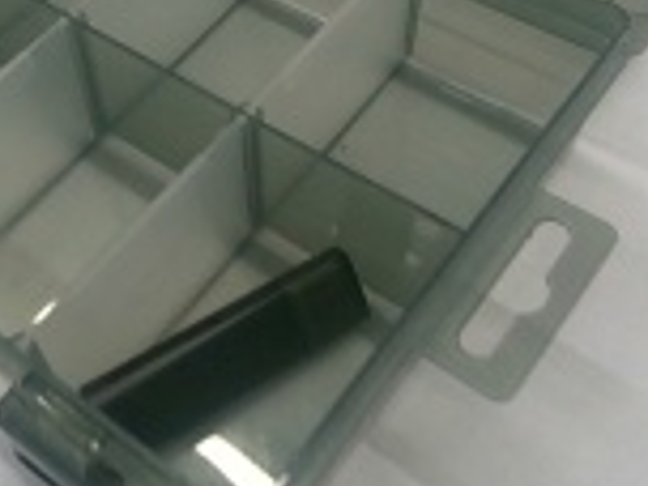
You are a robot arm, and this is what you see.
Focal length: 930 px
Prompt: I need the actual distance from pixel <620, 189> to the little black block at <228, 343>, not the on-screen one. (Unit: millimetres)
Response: around 100 millimetres

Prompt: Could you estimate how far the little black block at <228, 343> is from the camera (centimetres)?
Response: around 18.3 centimetres

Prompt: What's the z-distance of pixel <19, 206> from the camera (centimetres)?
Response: around 21.0 centimetres

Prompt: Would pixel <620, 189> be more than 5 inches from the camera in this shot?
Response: yes

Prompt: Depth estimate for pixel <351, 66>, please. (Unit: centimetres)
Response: around 21.1 centimetres

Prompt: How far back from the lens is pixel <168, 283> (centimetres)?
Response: around 18.6 centimetres

